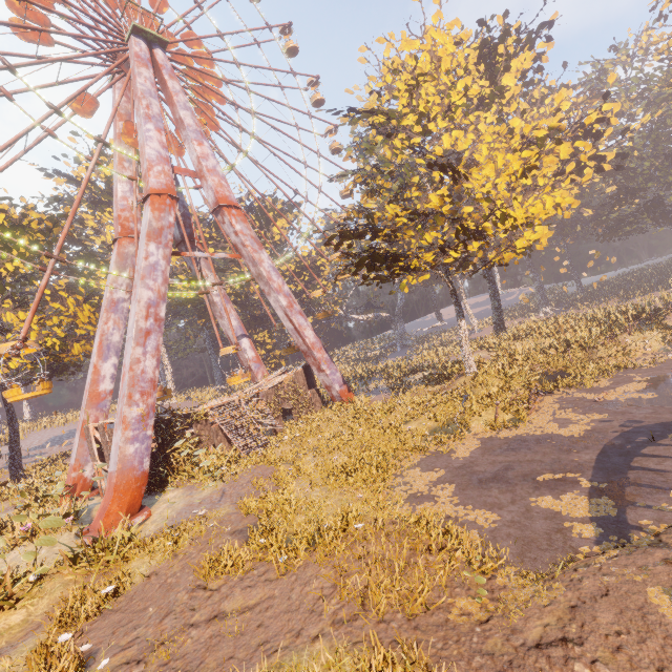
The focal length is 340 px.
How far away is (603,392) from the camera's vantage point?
15.4 meters

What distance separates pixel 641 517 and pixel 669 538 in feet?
4.16

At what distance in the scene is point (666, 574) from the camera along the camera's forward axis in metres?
5.24

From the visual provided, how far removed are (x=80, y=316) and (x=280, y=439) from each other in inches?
713

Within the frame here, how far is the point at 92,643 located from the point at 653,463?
14124 millimetres

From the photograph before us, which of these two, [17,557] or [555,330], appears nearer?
[17,557]

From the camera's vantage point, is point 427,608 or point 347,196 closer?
point 427,608

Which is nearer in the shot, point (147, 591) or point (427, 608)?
point (427, 608)

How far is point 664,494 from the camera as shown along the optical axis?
7.82 metres

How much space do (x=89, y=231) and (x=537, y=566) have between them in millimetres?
59356

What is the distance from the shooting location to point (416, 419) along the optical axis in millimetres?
17188

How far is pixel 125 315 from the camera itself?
2191cm

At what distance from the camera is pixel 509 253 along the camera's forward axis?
20.2m

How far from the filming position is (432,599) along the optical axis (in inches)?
247

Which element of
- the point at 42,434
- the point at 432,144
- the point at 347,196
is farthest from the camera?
the point at 42,434

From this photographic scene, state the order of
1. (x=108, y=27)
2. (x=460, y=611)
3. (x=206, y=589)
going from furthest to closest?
(x=108, y=27) → (x=206, y=589) → (x=460, y=611)

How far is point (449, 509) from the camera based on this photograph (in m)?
9.41

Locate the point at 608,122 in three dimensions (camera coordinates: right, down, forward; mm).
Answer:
(22098, -17329, 27250)

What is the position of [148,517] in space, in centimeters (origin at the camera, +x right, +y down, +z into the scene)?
(-767, 741, 1375)

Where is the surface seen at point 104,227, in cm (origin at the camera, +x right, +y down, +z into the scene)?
(-3230, -1516, 4688)

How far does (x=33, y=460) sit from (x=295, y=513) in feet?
106

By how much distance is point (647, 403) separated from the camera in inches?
520

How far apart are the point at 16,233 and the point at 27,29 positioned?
1214cm
